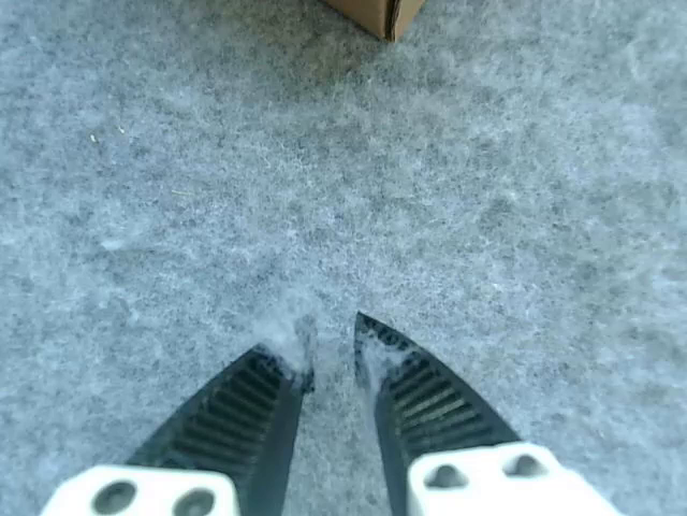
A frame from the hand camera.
the spot at pixel (46,280) to the spot at pixel (339,226) straight line (metres) ... 0.085
distance camera to the spot at pixel (529,218) (metres) ... 0.127
the spot at pixel (671,131) to the spot at pixel (311,122) dist (metres) ... 0.094
real distance the spot at pixel (469,59) to the spot at pixel (25,221) (metres) ... 0.132
